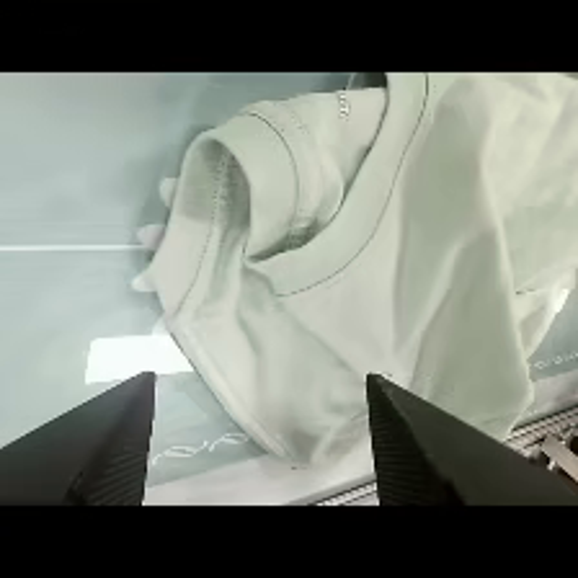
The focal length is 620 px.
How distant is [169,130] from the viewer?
0.234 metres

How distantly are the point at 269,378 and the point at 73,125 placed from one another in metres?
0.167

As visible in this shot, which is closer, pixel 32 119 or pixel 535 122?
pixel 32 119

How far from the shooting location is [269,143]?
0.236 metres

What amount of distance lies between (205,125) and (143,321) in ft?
0.283

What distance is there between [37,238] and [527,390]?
10.49 inches

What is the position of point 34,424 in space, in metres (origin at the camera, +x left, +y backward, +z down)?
(0.097, -0.257, 0.052)

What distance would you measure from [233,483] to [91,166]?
20.6 cm

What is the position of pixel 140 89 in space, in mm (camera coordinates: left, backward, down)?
(46, -221, -75)

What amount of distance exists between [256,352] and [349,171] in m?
0.100

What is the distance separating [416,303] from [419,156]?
83 mm

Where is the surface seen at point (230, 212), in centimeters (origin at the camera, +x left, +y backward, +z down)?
(1.6, -26.3, -3.6)

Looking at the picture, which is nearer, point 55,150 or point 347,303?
point 55,150

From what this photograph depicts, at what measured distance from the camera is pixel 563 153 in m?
0.401

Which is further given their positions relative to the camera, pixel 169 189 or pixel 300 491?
pixel 300 491

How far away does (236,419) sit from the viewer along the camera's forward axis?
32.5cm

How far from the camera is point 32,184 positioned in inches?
8.38

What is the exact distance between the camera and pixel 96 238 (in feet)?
0.775

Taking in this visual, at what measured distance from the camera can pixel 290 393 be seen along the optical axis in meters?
0.344

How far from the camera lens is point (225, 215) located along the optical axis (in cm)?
26.3

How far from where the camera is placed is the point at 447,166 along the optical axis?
1.016 feet
